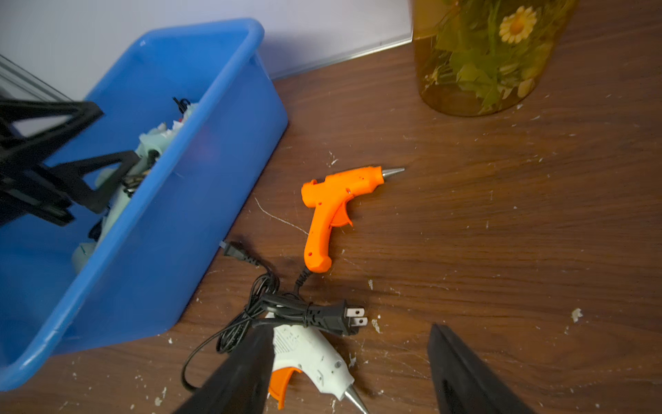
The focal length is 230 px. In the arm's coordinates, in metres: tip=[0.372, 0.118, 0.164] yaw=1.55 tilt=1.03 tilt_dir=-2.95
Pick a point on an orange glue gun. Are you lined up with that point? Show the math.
Orange glue gun: at (327, 196)
Where the gripper would land if lowered vertically: (400, 349)
Offset right in the image ≈ -0.062 m
Offset up in the image ≈ 0.147 m
Image right, in the arm's axes = (cos(yaw), sin(yaw)) = (cos(1.55), sin(1.55)) = (0.021, 1.000)
Image up, in the arm's axes = (-sin(yaw), cos(yaw)) = (-1.000, 0.021)
Move = offset right × image right + offset up × image up = -0.062 × (0.021, 1.000) + 0.147 × (-1.000, 0.021) = (-0.148, -0.059) m
New position = tip + move = (0.372, 0.118) + (-0.148, -0.059) = (0.224, 0.059) m
Distance to move = √((-0.148)² + (-0.059)²) = 0.159 m
Lined up (within 0.02 m)? 0.159 ≥ 0.02, so no
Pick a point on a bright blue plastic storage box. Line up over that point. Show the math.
Bright blue plastic storage box: at (180, 197)
Where the gripper would land if lowered vertically: (400, 349)
Offset right in the image ≈ -0.206 m
Offset up in the image ≈ 0.132 m
Image right, in the arm's axes = (cos(yaw), sin(yaw)) = (cos(1.55), sin(1.55)) = (0.021, 1.000)
Image up, in the arm's axes = (-sin(yaw), cos(yaw)) = (-1.000, 0.021)
Move = offset right × image right + offset up × image up = -0.206 × (0.021, 1.000) + 0.132 × (-1.000, 0.021) = (-0.136, -0.203) m
New position = tip + move = (0.372, 0.118) + (-0.136, -0.203) = (0.236, -0.085) m
Distance to move = √((-0.136)² + (-0.203)²) = 0.244 m
Lined up to begin with (within 0.02 m)? 0.244 ≥ 0.02, so no
